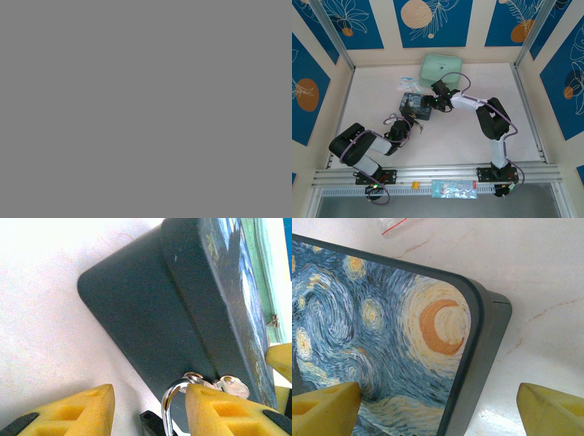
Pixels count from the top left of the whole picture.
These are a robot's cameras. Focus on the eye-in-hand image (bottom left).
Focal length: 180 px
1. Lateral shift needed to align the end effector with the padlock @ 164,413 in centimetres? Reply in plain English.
It's 0.9 cm to the right.
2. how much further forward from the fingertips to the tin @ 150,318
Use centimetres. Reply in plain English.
1.2 cm ahead.
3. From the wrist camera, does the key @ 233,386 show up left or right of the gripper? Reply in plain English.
right
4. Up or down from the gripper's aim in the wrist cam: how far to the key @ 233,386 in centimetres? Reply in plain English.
I'd say 0.3 cm up.
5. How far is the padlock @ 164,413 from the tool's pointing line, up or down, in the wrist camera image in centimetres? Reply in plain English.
That's 1.5 cm down, gripper frame.
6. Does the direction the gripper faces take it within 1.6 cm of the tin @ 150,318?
no
